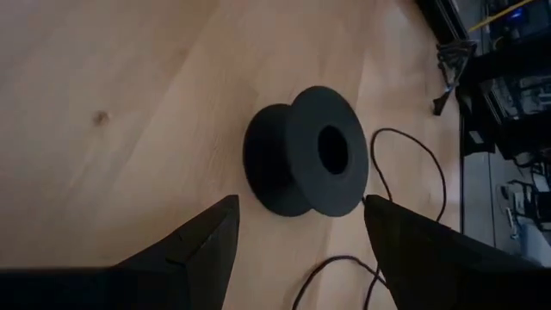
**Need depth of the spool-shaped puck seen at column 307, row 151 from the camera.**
The camera is 13.2 cm from the spool-shaped puck seen at column 307, row 151.

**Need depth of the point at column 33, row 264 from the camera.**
The camera is 8.8 cm from the point at column 33, row 264.

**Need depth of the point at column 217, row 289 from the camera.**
The camera is 7.9 cm from the point at column 217, row 289.

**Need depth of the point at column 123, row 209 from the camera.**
The camera is 10.7 cm from the point at column 123, row 209.

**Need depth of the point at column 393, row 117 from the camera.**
The camera is 27.2 cm from the point at column 393, row 117.

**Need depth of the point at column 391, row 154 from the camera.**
The camera is 25.9 cm from the point at column 391, row 154.

